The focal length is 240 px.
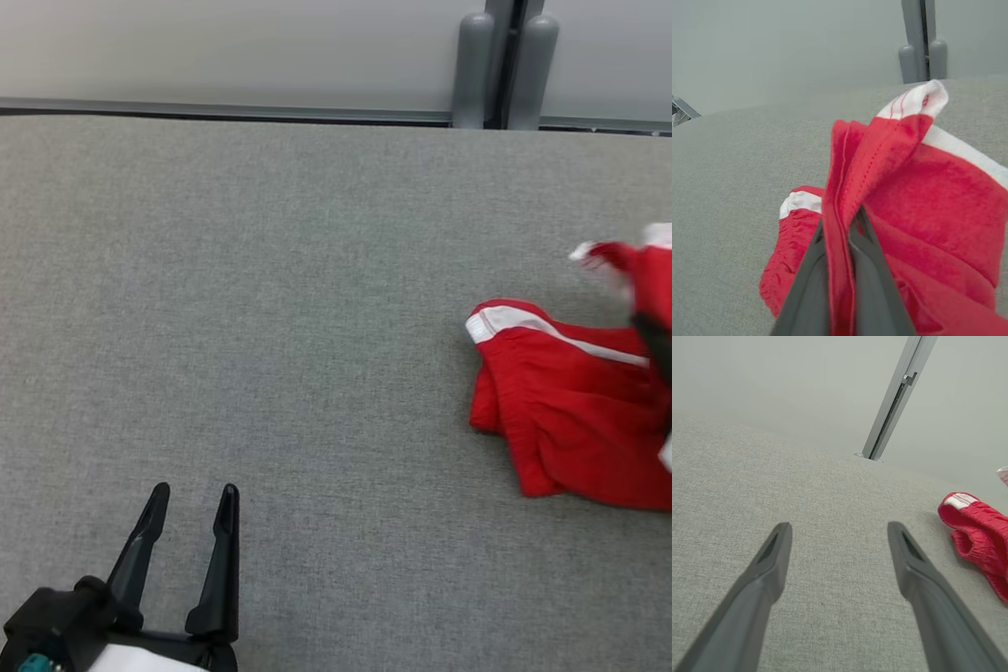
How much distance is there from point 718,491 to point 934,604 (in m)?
0.23

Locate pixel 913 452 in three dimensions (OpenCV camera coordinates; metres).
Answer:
(0.244, -0.173, 0.801)

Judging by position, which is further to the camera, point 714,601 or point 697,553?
point 697,553

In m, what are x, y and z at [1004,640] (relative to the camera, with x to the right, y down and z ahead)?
(0.141, 0.118, 0.195)

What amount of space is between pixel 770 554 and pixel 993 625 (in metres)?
0.22

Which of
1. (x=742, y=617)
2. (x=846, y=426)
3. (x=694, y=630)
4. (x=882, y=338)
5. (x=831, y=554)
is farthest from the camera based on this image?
(x=846, y=426)

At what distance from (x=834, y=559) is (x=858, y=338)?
2.016 ft

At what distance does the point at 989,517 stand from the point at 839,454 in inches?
9.86

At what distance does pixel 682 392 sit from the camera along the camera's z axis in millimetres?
665

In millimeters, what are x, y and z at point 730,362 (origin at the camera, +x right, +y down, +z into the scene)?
(-283, -367, 628)

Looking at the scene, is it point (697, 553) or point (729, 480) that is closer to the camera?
point (697, 553)

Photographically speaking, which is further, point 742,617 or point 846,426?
point 846,426

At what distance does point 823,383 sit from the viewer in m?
0.67

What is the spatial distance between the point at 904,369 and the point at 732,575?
68.9cm

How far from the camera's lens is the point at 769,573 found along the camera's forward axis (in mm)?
77

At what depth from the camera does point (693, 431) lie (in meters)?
0.32

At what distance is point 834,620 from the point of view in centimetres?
16.7

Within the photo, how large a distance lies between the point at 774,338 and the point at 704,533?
1.973 feet

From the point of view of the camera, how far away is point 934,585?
0.07m

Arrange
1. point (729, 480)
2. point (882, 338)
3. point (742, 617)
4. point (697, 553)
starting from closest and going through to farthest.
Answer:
1. point (742, 617)
2. point (697, 553)
3. point (729, 480)
4. point (882, 338)

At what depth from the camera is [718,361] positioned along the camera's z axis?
0.62 metres

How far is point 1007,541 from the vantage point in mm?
225

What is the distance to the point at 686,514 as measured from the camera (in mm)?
200
